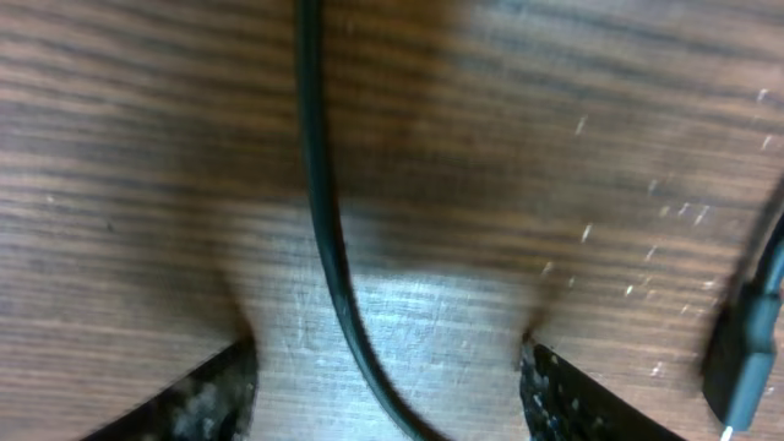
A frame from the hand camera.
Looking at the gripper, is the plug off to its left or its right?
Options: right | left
right

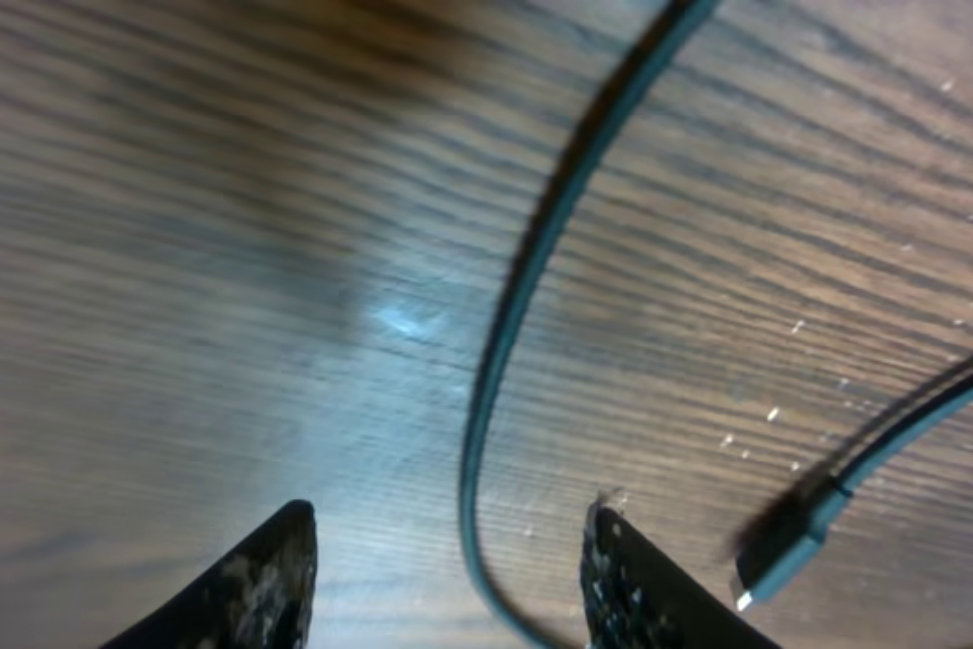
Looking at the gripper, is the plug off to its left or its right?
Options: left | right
right

